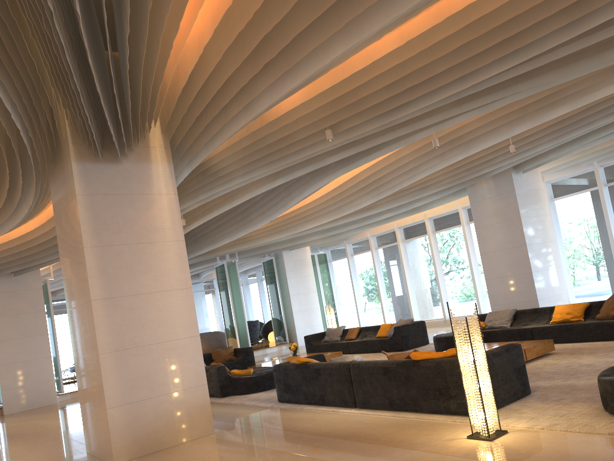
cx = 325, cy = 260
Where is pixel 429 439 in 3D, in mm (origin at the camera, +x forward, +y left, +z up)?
(4806, -942, -1611)

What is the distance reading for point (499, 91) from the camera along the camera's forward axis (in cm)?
664

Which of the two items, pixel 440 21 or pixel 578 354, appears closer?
pixel 440 21

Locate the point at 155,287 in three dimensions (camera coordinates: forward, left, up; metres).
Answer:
(6.61, 2.11, -0.33)

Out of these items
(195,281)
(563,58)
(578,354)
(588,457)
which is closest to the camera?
(588,457)

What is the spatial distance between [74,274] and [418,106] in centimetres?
472

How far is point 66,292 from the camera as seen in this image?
23.0 ft

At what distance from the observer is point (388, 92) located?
638 centimetres

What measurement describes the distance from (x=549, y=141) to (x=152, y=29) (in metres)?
7.56

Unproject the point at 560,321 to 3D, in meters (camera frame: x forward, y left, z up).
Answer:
(9.23, -4.08, -1.04)

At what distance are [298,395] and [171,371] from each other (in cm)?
192

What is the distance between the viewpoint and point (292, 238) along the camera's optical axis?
58.1 ft

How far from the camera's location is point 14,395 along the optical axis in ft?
44.9

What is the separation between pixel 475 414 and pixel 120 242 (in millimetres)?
4489

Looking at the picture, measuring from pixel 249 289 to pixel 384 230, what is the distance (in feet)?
34.2

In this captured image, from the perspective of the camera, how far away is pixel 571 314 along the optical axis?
9154mm

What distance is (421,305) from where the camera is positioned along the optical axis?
17944 mm

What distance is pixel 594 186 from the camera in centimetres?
1317

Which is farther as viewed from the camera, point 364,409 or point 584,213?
point 584,213

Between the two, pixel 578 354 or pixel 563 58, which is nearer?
pixel 563 58

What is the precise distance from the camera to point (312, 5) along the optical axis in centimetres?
435

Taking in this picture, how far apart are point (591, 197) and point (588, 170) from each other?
67 centimetres

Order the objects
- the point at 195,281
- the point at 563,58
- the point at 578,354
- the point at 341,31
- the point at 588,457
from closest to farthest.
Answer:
the point at 588,457 → the point at 341,31 → the point at 563,58 → the point at 578,354 → the point at 195,281
